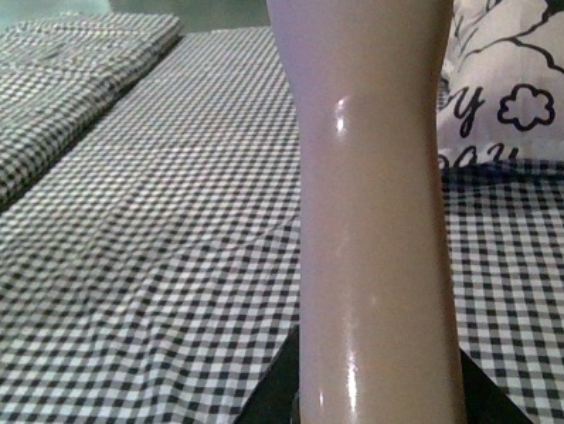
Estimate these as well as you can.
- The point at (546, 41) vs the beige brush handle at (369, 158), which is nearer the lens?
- the beige brush handle at (369, 158)
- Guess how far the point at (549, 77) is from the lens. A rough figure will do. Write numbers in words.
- seven hundred forty-eight millimetres
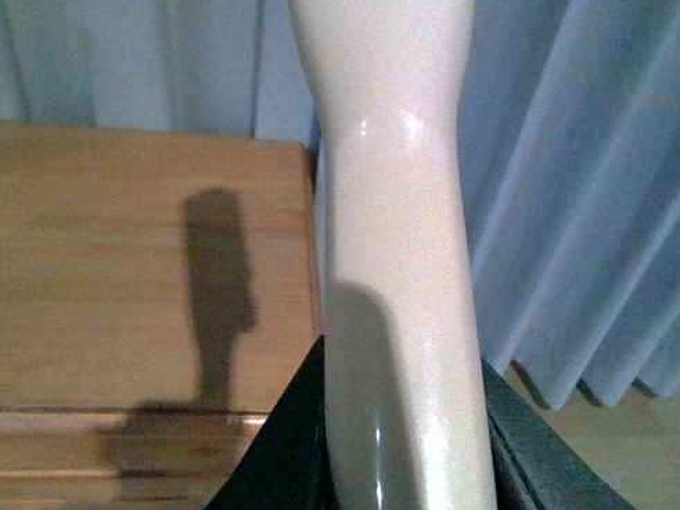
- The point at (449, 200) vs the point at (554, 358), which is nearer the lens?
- the point at (449, 200)
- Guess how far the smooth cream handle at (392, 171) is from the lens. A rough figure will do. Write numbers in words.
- eighty-four millimetres
